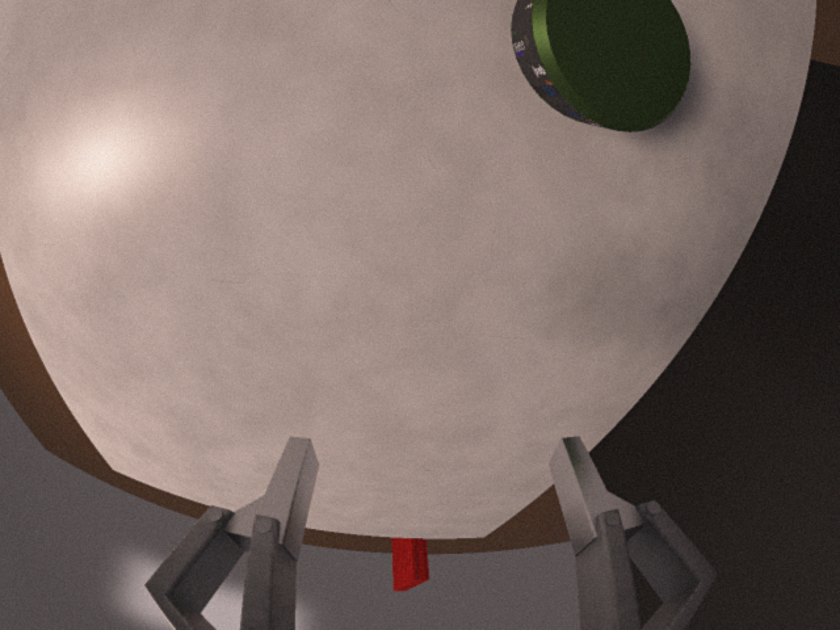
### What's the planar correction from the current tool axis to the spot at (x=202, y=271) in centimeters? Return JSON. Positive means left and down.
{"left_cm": 13.8, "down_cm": -2.7}

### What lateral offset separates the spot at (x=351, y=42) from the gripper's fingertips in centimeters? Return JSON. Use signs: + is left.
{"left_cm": 3.6}

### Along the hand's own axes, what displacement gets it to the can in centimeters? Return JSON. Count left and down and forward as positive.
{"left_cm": -6.8, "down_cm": -13.3, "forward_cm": 6.5}

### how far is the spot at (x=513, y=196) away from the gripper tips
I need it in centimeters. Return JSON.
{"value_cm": 13.1}

